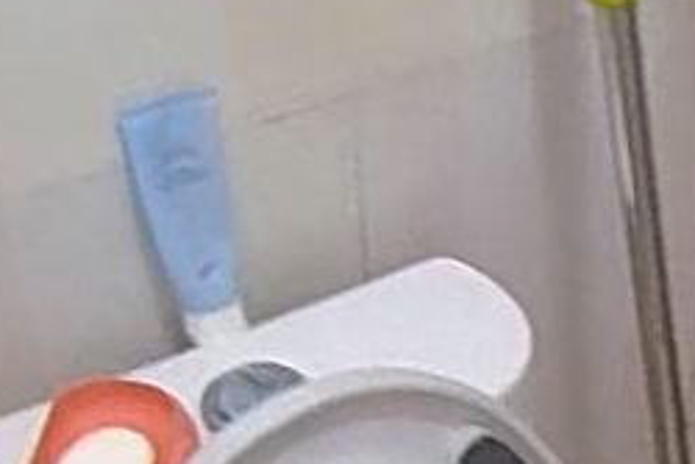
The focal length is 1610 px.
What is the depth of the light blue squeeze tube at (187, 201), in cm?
96.1
